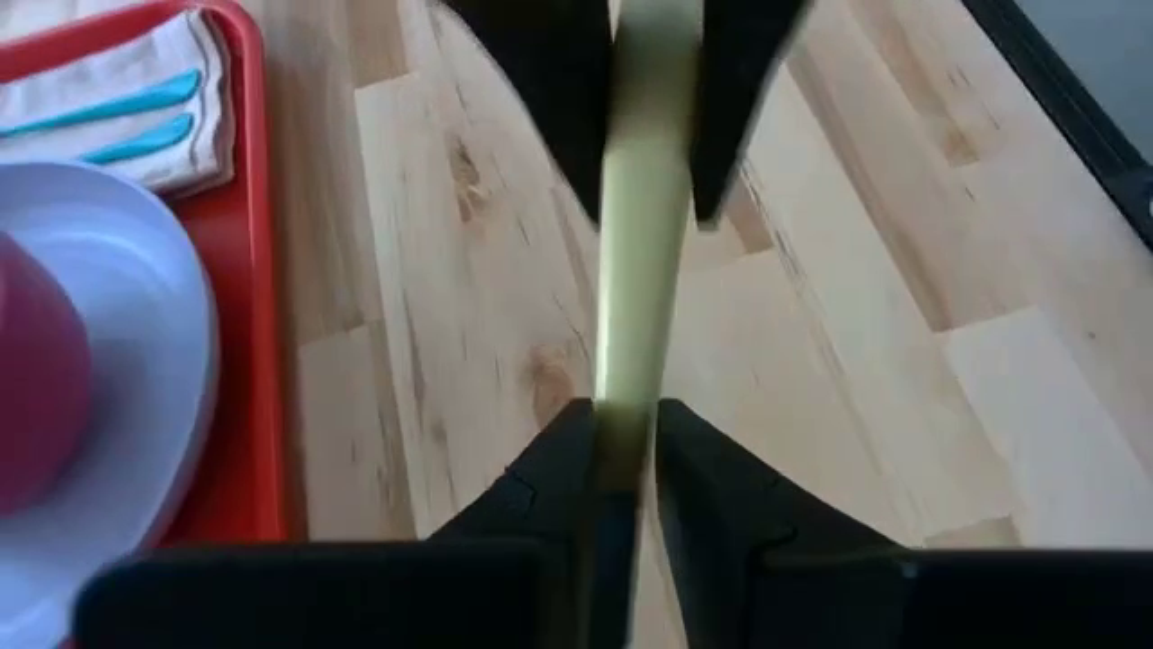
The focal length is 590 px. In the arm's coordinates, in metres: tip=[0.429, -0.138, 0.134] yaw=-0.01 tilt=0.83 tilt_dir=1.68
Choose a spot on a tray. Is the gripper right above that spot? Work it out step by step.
Tray: pixel (235, 512)
Going straight down, the gripper lands at: (634, 432)
Gap right in the picture: about -0.170 m
Gap up in the picture: about 0.008 m (measured in the arm's xy plane; from this camera angle, the point appears below the landing spot)
Picture right, in the arm's axes = (cos(yaw), sin(yaw)) = (cos(-0.01), sin(-0.01)) = (1.000, -0.010)
Picture up, in the arm's axes = (-sin(yaw), cos(yaw)) = (0.010, 1.000)
Move = gap right * picture right + gap up * picture up = -0.170 * (1.000, -0.010) + 0.008 * (0.010, 1.000) = (-0.170, 0.010) m
Target = tip + move = (0.429, -0.138) + (-0.170, 0.010) = (0.259, -0.128) m
Length of the move = sqrt((-0.170)^2 + 0.010^2) = 0.170 m
Lined up (within 0.02 m)? 0.170 >= 0.02, so no
